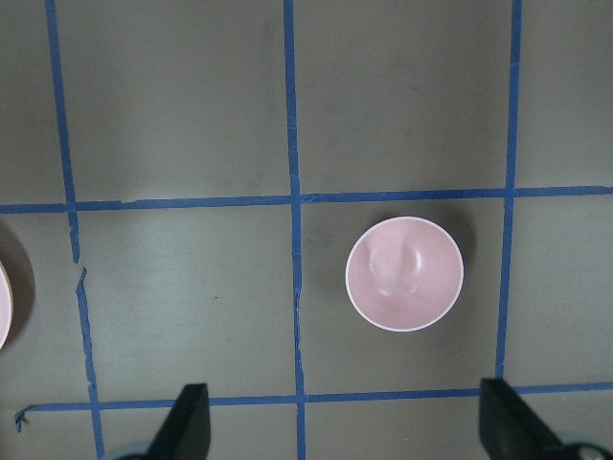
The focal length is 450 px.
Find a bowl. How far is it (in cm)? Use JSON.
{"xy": [405, 267], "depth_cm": 49.7}
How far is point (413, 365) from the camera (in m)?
0.523
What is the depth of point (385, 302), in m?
0.488
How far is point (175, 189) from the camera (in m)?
0.479
